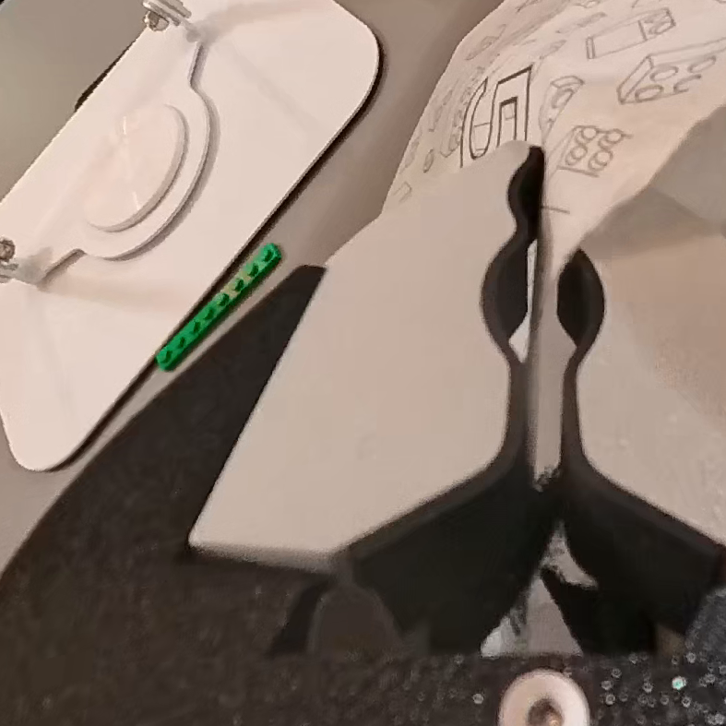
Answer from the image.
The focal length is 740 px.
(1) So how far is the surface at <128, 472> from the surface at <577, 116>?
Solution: 79 mm
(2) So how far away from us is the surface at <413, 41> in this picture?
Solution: 277 mm
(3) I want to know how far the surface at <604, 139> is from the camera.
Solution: 102 mm
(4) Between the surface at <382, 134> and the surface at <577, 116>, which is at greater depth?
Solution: the surface at <382, 134>
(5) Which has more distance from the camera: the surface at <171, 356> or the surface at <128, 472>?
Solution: the surface at <171, 356>
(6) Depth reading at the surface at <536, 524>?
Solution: 183 mm
